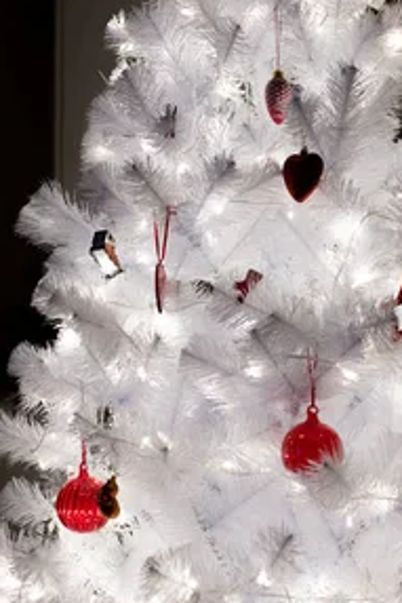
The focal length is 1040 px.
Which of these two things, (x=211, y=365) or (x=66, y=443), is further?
(x=66, y=443)

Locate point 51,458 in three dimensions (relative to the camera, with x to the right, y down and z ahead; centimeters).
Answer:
(-23, 24, 165)

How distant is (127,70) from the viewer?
156 centimetres

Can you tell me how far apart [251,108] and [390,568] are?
2.27ft

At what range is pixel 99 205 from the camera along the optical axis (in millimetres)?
1558

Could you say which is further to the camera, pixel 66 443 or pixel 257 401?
pixel 66 443

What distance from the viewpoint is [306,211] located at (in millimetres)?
1454

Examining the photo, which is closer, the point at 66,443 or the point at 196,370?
the point at 196,370

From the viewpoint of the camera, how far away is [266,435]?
1.37 metres

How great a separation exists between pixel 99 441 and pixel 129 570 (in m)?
0.25

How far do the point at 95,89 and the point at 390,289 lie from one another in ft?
7.09

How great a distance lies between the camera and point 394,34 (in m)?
1.49

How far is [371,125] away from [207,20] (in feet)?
0.96

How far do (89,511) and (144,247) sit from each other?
1.25ft

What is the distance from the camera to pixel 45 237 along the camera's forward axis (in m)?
1.60

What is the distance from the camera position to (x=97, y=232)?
59.8 inches

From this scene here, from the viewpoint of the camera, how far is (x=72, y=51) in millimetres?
3432

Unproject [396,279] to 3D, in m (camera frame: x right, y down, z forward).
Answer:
(0.27, -0.03, 1.45)

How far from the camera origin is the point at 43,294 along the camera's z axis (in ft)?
5.49

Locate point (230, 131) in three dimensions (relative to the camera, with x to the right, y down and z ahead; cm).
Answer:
(4, -24, 150)

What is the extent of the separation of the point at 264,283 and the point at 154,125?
28 cm
